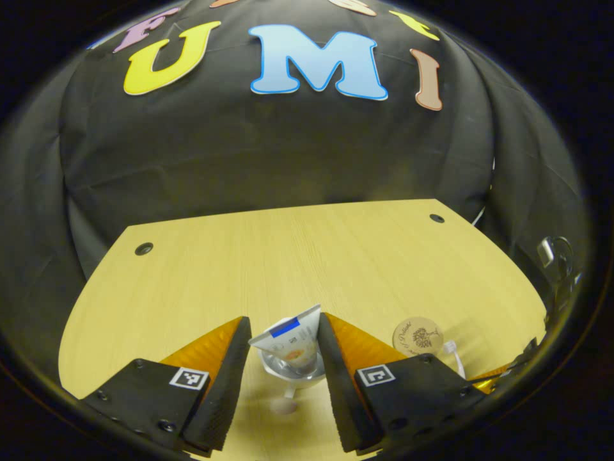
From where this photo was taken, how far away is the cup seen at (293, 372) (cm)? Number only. 13.9
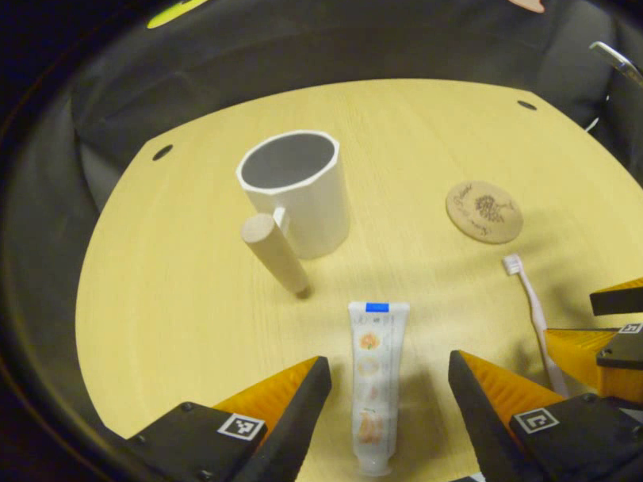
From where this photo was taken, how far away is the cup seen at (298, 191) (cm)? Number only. 16.5
